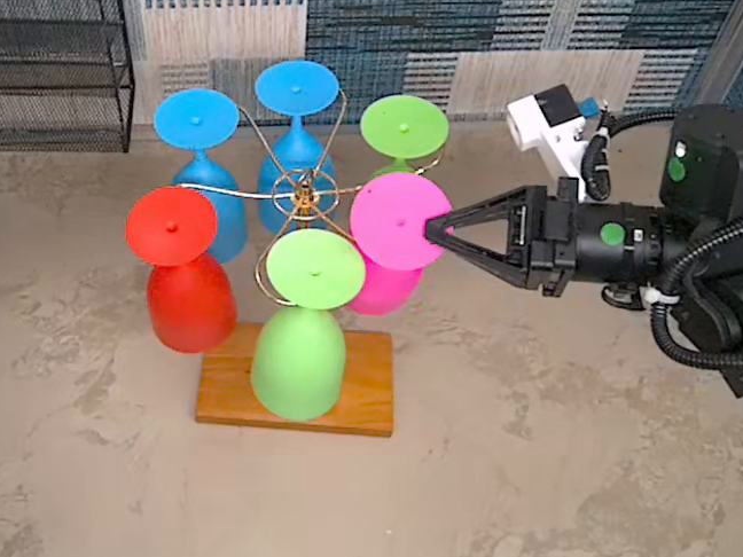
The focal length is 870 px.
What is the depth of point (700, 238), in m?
0.573
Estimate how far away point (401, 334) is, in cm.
101.6
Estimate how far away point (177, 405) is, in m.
0.960
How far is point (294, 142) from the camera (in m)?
0.832
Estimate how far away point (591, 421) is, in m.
0.954
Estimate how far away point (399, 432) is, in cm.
94.4
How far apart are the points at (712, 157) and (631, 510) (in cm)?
50.0
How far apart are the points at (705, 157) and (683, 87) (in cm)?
77.7
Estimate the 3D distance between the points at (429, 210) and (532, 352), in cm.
43.6
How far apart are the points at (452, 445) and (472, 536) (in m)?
0.100
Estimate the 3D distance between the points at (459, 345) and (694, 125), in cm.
50.9
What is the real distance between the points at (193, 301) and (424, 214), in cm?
22.6
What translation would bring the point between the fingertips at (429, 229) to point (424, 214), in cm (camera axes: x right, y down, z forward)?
-0.3, -1.1, 0.0
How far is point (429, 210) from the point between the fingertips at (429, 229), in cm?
1.5
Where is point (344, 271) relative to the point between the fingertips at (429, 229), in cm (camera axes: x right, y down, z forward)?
-6.1, 3.2, 1.6
